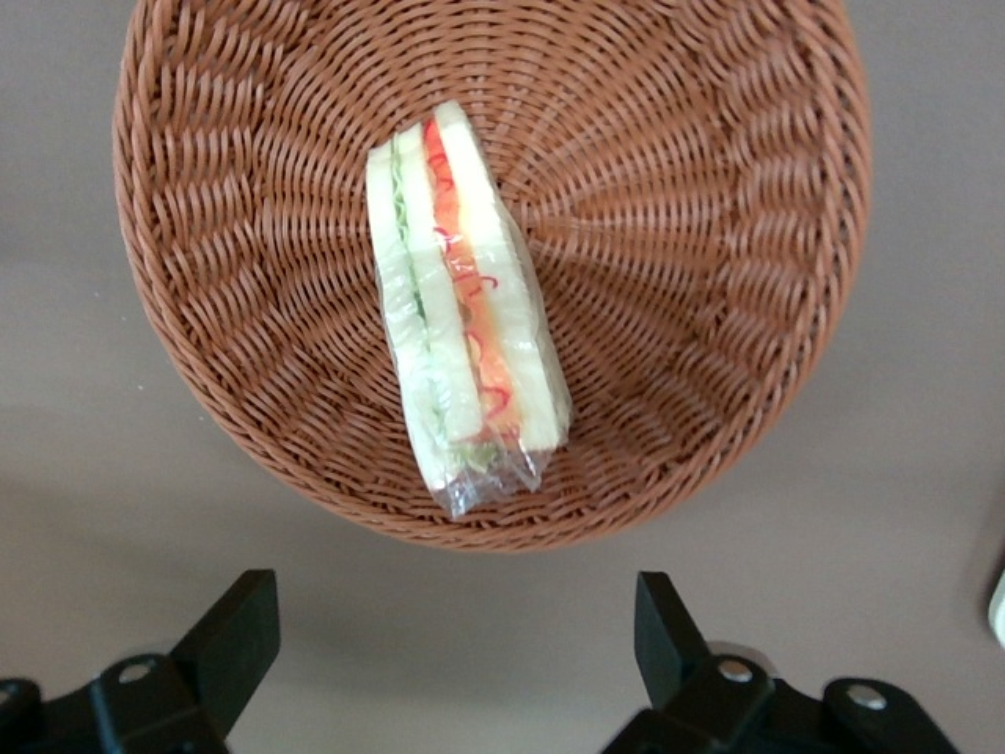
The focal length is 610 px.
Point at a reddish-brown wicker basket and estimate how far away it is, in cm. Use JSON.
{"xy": [707, 236], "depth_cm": 27.1}
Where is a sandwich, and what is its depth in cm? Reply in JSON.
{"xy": [462, 313], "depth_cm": 20.8}
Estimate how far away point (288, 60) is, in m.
0.259
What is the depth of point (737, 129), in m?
0.251
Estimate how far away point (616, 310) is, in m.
0.286
